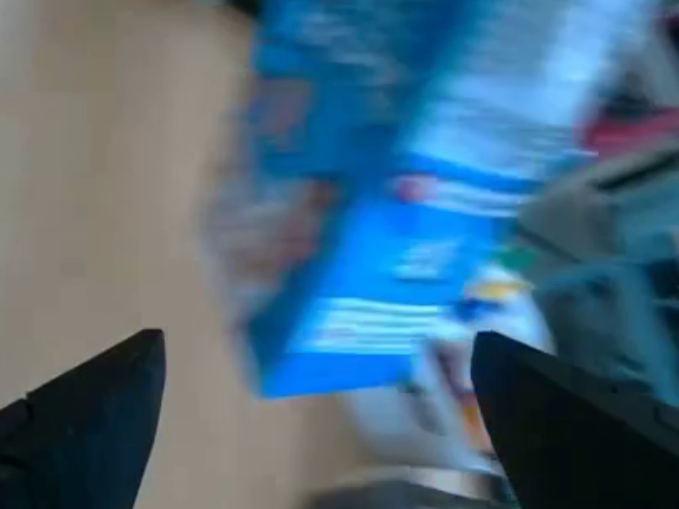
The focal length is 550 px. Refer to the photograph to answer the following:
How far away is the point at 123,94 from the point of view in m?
0.330

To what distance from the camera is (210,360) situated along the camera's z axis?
1.038 ft

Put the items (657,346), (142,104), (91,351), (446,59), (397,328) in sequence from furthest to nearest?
(657,346) → (142,104) → (91,351) → (397,328) → (446,59)

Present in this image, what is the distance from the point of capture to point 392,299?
131 mm

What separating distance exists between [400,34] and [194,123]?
287mm

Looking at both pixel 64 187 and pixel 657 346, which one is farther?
pixel 657 346

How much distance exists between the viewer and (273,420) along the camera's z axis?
0.339 meters

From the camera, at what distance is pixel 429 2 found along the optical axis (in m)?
0.108

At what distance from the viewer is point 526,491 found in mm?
92

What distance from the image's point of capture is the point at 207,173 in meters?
0.366

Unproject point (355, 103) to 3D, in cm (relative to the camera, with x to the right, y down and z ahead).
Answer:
(0.3, -3.3, 12.0)

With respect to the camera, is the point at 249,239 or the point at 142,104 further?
the point at 142,104

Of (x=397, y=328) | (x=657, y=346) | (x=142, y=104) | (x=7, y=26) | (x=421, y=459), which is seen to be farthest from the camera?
(x=657, y=346)

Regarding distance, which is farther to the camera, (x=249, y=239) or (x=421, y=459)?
(x=421, y=459)

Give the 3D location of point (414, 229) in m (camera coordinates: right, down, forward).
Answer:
(0.016, -0.005, 0.120)

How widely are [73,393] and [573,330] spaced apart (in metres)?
3.595

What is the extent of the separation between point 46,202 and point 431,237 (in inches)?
8.85

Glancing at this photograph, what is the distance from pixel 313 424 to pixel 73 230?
198 millimetres

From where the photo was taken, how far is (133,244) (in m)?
0.300

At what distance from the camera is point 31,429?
6.1cm

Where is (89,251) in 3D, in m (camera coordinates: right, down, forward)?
(-0.133, -0.002, 0.277)

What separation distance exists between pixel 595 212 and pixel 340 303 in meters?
4.070

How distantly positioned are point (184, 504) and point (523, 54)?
26.2cm
